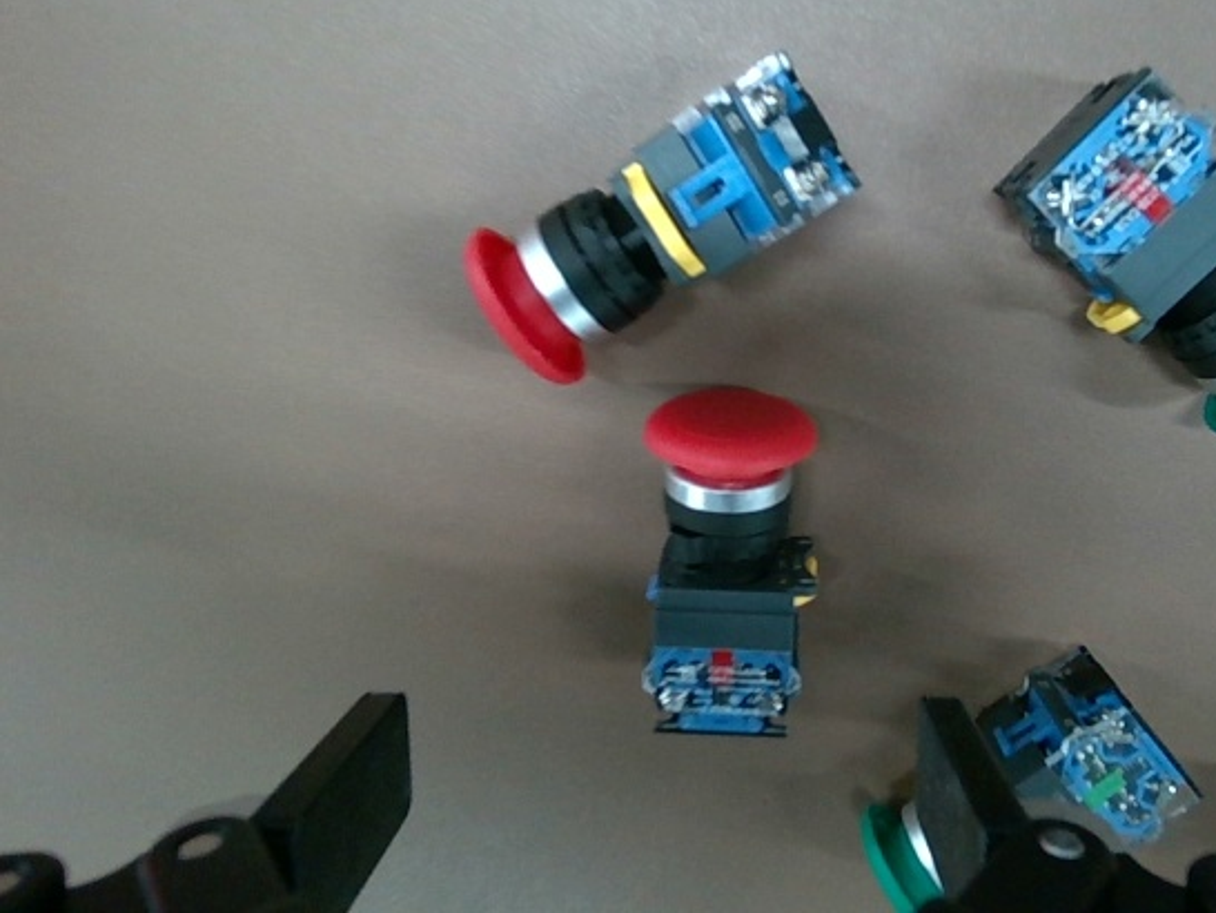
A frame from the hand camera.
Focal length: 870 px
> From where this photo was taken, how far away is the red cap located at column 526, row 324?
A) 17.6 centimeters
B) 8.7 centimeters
A
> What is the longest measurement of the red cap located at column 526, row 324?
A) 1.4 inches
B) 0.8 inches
A
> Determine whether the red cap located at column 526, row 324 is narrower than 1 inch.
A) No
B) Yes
B
